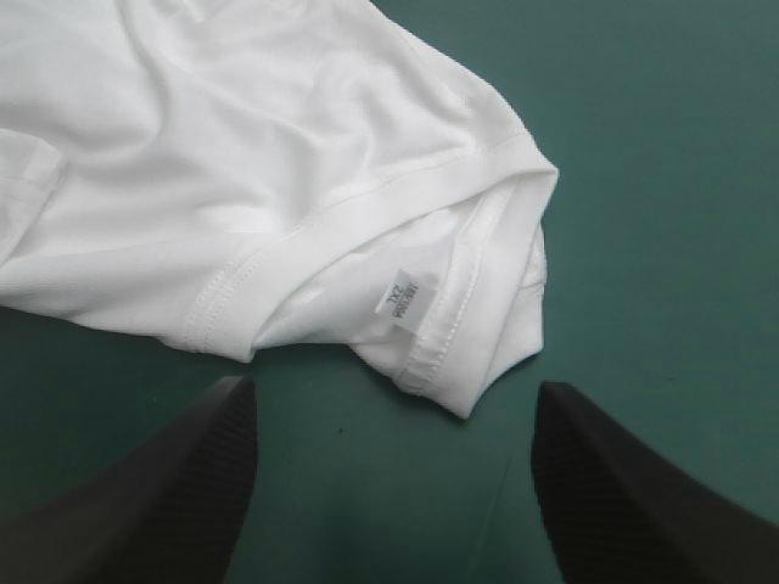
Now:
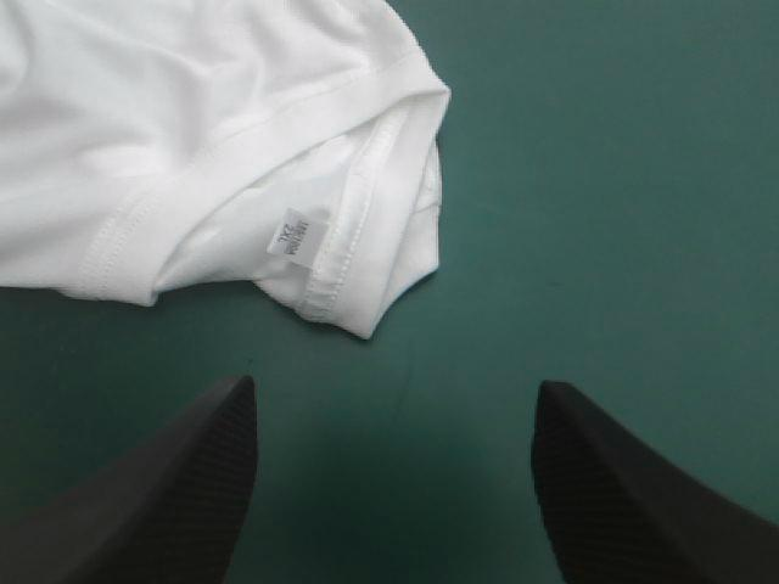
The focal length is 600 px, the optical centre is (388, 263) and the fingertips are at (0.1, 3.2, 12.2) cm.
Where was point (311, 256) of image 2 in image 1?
[417, 322]
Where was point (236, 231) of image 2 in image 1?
[341, 292]
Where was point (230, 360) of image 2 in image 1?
[318, 428]
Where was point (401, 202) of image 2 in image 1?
[507, 276]
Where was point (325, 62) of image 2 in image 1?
[433, 140]
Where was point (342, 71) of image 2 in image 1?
[449, 149]
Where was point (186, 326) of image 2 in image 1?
[280, 387]
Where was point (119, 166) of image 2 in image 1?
[234, 223]
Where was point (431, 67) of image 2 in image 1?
[538, 148]
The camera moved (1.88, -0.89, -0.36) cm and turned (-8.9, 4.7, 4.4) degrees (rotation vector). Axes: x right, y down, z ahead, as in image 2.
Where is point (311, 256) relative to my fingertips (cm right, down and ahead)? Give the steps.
Match in image 1: (417, 322)
Lens distortion: small
Corrected for the turn = (417, 322) rotated by (8.9, -4.7, -4.4) degrees = (369, 228)
Disparity in x = 369 - 311 = 58 px
Pixels from centre = 369 - 388 = -19 px
Depth = (focal length * move right - pixels from centre * move ahead) / disparity = (600 * 1.88 - (-19) * (-0.36)) / 58 = (1128 - 6.84) / 58 = 1121.16 / 58 = 19.3 cm
Right of the camera = (x - centre x) * depth / focal length = (311 - 388) * 19.3 / 600 = -2.5 cm
Down from the camera = (y - centre y) * depth / focal length = (256 - 263) * 19.3 / 600 = -0.2 cm
From the fingertips = (right, down, depth) - fingertips = (-2.5, -0.2, 19.3) - (0.1, 3.2, 12.2) = (-2.6, -3.4, 7.1) cm
Would the fingertips close on that exact spot? no
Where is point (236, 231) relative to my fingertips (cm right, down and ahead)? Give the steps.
Match in image 1: (341, 292)
Lens distortion: small
Corrected for the turn = (341, 292) rotated by (8.9, -4.7, -4.4) degrees = (289, 204)
Disparity in x = 289 - 236 = 53 px
Pixels from centre = 289 - 388 = -99 px
Depth = (focal length * move right - pixels from centre * move ahead) / disparity = (600 * 1.88 - (-99) * (-0.36)) / 53 = (1128 - 35.64) / 53 = 1092.36 / 53 = 20.6 cm
Right of the camera = (x - centre x) * depth / focal length = (236 - 388) * 20.6 / 600 = -5.2 cm
Down from the camera = (y - centre y) * depth / focal length = (231 - 263) * 20.6 / 600 = -1.1 cm
From the fingertips = (right, down, depth) - fingertips = (-5.2, -1.1, 20.6) - (0.1, 3.2, 12.2) = (-5.3, -4.3, 8.4) cm
Would the fingertips close on that exact spot? no
